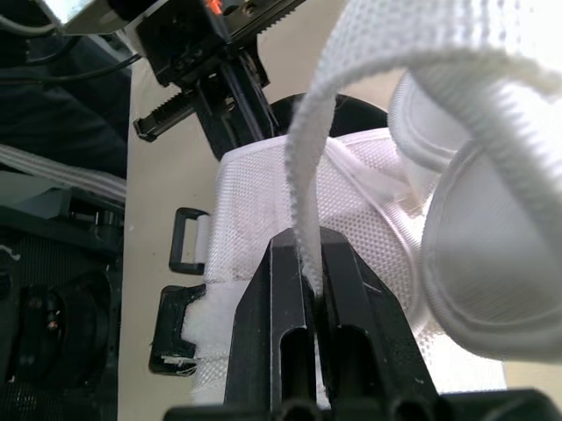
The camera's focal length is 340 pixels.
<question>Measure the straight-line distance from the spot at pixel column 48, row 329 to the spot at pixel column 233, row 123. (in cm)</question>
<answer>26.1cm</answer>
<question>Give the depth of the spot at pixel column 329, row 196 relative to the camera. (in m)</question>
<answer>0.106m</answer>
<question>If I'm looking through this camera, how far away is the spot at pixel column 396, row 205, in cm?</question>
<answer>10.3cm</answer>
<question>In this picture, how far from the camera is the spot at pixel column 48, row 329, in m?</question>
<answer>0.285m</answer>
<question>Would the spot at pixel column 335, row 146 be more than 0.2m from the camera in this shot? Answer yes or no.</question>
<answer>no</answer>
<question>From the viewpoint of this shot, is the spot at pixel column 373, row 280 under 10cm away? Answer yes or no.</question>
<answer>yes</answer>
